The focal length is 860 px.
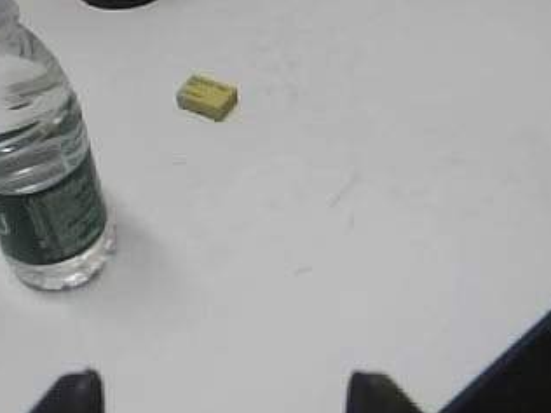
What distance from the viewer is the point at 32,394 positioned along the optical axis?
39.8cm

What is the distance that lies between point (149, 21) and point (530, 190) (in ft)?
0.913

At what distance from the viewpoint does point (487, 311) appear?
0.423 m

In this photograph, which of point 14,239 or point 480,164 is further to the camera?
point 480,164

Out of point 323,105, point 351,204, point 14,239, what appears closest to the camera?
point 14,239

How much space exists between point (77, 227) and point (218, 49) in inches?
7.97

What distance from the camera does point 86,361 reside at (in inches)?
16.14

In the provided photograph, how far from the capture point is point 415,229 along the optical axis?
458mm

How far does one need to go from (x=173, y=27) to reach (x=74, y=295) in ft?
0.748

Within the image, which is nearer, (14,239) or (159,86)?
(14,239)

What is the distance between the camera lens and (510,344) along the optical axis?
411mm

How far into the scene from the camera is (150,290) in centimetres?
43.7

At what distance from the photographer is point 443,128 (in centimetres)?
50.7

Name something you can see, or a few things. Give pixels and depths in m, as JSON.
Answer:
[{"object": "bottle", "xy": [27, 140], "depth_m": 0.361}, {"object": "eraser", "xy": [206, 94], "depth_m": 0.518}]

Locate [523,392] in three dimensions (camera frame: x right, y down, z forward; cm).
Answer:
(33.0, 25.0, 119.0)

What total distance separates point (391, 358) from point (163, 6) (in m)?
0.316

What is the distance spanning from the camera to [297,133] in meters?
0.510

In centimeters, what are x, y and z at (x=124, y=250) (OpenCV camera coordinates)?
(-8.1, 2.3, 45.4)
